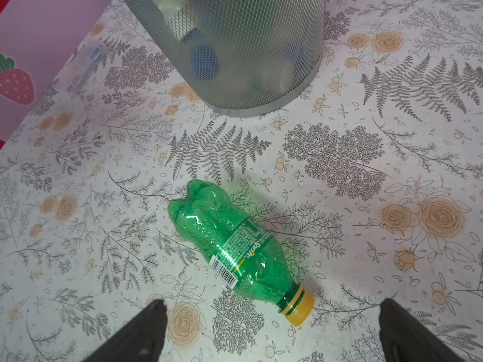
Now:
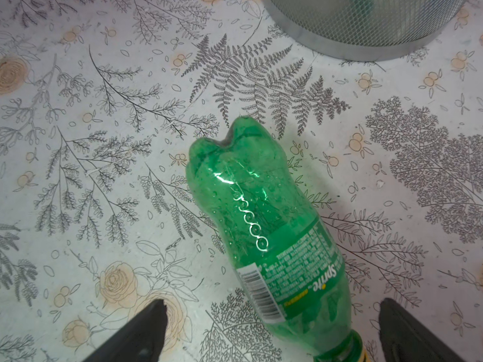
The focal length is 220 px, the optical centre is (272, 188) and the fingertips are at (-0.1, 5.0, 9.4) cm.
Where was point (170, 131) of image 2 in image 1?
[165, 202]
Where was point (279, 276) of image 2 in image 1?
[226, 256]
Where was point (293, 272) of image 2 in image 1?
[233, 251]
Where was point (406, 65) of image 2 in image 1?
[300, 101]
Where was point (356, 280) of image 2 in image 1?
[300, 251]
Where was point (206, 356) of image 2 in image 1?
[217, 334]
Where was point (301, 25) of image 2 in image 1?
[226, 108]
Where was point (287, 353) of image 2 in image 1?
[267, 314]
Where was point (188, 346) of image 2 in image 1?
[205, 332]
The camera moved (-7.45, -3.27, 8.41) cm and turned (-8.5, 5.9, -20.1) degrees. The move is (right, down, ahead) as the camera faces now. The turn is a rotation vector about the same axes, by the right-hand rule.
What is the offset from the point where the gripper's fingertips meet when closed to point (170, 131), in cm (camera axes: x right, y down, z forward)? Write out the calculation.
Same point in image 1: (165, 202)
Lens distortion: small
With the camera's turn undone = (165, 202) rotated by (8.5, -5.9, 20.1) degrees = (142, 125)
Disparity in x = 142 − 170 = -28 px
Pixels from centre = 142 − 272 = -130 px
Depth = (focal length × move right − pixels from centre × move ahead) ÷ disparity = (220 × (-7.45) − (-130) × 8.41) ÷ (-28) = (-1639 − (-1093.3)) ÷ (-28) = -545.7 ÷ (-28) = 19.5 cm
Right of the camera ≈ -9.1 cm
Down from the camera ≈ -4.7 cm
Offset = (right, down, depth) − fingertips = (-9.1, -4.7, 19.5) − (-0.1, 5.0, 9.4) = (-9.0, -9.7, 10.1) cm
If I closed now, would that point be between the fingertips? no
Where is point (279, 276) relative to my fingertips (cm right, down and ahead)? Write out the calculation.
Same point in image 1: (226, 256)
Lens distortion: small
With the camera's turn undone = (226, 256) rotated by (8.5, -5.9, 20.1) degrees = (189, 200)
Disparity in x = 189 − 279 = -90 px
Pixels from centre = 189 − 272 = -83 px
Depth = (focal length × move right − pixels from centre × move ahead) ÷ disparity = (220 × (-7.45) − (-83) × 8.41) ÷ (-90) = (-1639 − (-698.03)) ÷ (-90) = -940.97 ÷ (-90) = 10.5 cm
Right of the camera ≈ 0.3 cm
Down from the camera ≈ 3.9 cm
Offset = (right, down, depth) − fingertips = (0.3, 3.9, 10.5) − (-0.1, 5.0, 9.4) = (0.4, -1.1, 1.1) cm
If I closed now, would that point be between the fingertips? maybe
